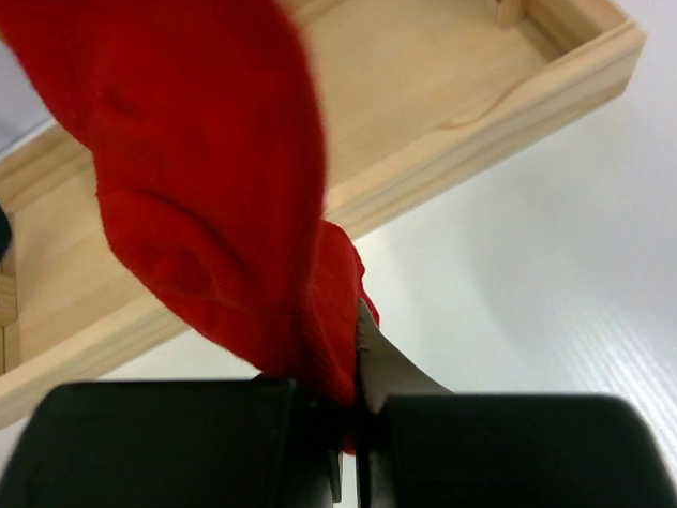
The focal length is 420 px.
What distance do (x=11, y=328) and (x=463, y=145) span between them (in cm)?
43.7

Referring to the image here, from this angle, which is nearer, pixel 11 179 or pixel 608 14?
pixel 608 14

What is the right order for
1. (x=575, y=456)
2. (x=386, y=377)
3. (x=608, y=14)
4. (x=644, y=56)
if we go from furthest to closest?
(x=644, y=56) > (x=608, y=14) > (x=386, y=377) > (x=575, y=456)

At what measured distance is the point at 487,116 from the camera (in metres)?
0.253

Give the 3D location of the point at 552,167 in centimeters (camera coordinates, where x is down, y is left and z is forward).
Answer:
(-5.9, -14.5, 28.1)

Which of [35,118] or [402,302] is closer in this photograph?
[402,302]

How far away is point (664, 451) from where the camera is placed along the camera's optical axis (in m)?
0.213

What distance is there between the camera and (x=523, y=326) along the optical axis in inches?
10.05

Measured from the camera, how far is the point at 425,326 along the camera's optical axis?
0.275m

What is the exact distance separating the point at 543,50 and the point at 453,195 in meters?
0.128

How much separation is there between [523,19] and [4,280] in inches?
20.48

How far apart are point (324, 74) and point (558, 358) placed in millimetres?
293

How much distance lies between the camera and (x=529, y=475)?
0.030 metres

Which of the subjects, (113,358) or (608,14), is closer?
(608,14)

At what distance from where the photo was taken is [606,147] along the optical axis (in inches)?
10.75

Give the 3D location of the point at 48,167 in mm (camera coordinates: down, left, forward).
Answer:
(-87, 293, 422)

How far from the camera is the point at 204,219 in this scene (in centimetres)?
7.0

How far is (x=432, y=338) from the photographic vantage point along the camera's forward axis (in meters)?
0.272

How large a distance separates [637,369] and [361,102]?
0.270 meters

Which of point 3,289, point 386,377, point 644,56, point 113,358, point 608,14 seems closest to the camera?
point 386,377

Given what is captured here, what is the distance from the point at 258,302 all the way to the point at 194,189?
22 millimetres

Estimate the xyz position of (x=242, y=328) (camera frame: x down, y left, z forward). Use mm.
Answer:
(13, 17, 75)

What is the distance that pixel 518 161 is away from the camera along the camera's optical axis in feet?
0.955
